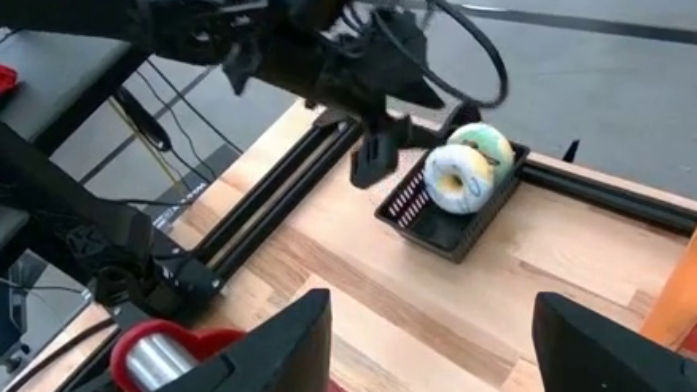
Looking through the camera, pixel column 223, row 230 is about 74.0 centimeters away.
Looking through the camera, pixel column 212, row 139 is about 256.9 centimeters away.
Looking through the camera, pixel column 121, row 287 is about 60.3 centimeters away.
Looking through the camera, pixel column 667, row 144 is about 151.6 centimeters away.
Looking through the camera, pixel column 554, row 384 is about 9.1 centimeters away.
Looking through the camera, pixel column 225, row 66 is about 43.9 centimeters away.
